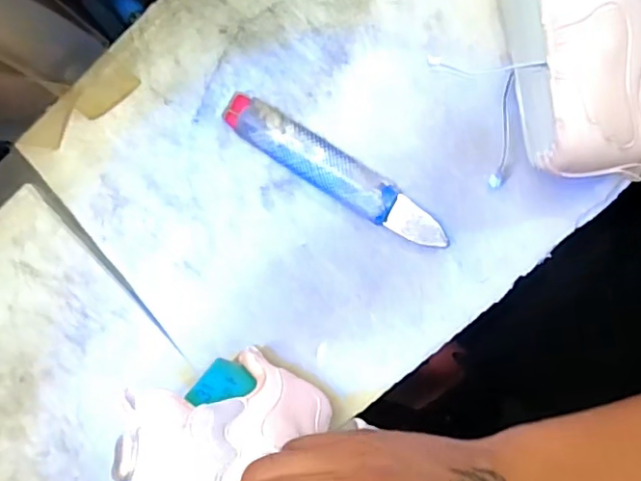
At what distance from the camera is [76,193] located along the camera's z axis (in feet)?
1.43

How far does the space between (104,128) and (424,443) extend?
1.010 feet

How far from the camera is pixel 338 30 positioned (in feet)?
1.26

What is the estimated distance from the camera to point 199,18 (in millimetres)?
406

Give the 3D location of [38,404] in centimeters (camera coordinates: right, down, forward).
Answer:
(-20.2, 11.9, 45.7)

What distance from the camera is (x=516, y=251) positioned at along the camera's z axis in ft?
1.19

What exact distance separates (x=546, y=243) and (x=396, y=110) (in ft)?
0.42

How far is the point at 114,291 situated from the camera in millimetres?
433

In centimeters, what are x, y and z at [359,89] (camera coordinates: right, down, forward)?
(2.6, -9.8, 38.1)

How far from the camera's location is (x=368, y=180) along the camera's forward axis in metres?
0.37

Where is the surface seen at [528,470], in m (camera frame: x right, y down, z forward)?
(0.087, 0.097, 0.238)

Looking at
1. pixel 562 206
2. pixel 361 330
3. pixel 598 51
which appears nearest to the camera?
pixel 598 51

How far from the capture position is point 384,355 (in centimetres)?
38.9

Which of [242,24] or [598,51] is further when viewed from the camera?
[242,24]

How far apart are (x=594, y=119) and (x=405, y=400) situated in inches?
15.68

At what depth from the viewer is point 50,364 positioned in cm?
45.0

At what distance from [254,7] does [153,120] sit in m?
0.10

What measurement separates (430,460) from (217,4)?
1.038 feet

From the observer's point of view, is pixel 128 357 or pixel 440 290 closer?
pixel 440 290

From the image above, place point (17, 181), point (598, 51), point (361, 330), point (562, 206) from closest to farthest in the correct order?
point (598, 51) < point (562, 206) < point (361, 330) < point (17, 181)

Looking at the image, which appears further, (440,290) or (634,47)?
(440,290)

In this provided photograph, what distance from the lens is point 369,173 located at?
37.5 centimetres

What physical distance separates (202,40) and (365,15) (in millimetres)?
111
